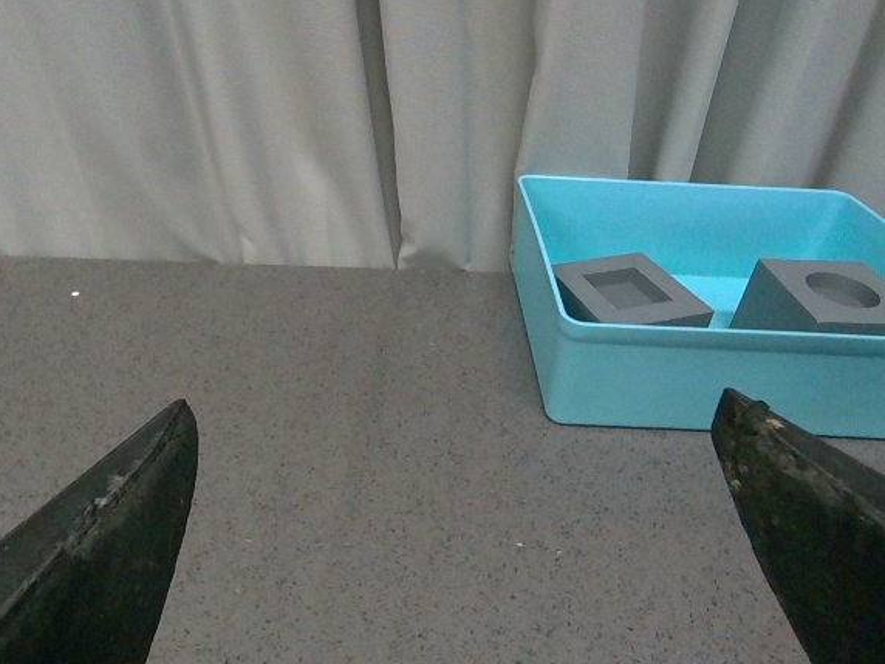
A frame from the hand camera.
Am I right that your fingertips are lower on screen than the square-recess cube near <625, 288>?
Yes
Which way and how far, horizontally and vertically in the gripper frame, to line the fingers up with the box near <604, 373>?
138 mm right, 188 mm down
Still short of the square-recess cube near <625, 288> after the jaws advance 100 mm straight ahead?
Yes
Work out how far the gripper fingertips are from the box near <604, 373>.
Approximately 353 mm
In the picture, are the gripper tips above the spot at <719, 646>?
Yes
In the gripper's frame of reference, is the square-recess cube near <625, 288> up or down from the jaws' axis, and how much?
168 mm down
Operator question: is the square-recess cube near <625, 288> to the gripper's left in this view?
No
